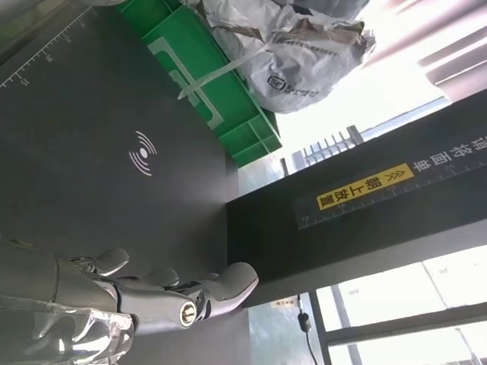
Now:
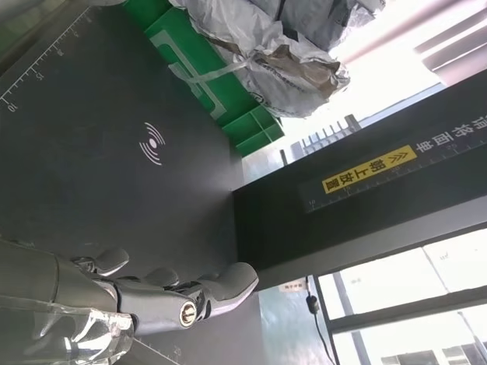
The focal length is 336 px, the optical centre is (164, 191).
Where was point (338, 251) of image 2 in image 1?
[331, 271]
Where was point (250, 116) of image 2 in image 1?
[248, 126]
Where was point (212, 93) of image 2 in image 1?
[210, 102]
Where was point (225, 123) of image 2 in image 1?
[221, 133]
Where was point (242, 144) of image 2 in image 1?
[238, 154]
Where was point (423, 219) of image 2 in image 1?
[419, 242]
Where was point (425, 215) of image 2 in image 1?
[420, 238]
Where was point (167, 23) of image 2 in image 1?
[166, 30]
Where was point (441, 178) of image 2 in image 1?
[438, 199]
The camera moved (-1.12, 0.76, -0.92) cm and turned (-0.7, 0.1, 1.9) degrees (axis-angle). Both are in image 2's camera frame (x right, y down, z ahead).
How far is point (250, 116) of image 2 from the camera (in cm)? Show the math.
Match in image 1: (248, 126)
Lens distortion: small
Corrected for the turn = (248, 126) rotated by (0.7, -0.1, -1.9) degrees = (245, 119)
Parallax in x = 245 - 250 = -5 px, too small to triangulate
Depth ~ 56.5 cm
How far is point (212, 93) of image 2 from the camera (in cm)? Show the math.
Match in image 1: (210, 102)
Lens distortion: small
Corrected for the turn = (210, 102) rotated by (0.7, -0.1, -1.9) degrees = (207, 96)
Parallax in x = 207 - 212 = -5 px, too small to triangulate
Depth ~ 54.8 cm
